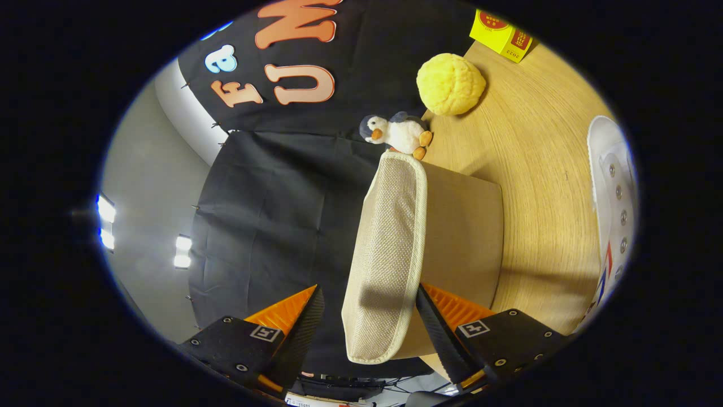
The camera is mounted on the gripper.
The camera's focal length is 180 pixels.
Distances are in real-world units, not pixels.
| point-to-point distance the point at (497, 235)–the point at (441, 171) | 11.3 centimetres |
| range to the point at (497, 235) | 18.2 centimetres |
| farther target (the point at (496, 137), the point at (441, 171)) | The point at (496, 137) |
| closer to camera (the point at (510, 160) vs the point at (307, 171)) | The point at (510, 160) |
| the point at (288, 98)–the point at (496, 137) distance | 89.4 centimetres |
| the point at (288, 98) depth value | 67.8 centimetres |
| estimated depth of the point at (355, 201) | 96.2 centimetres |
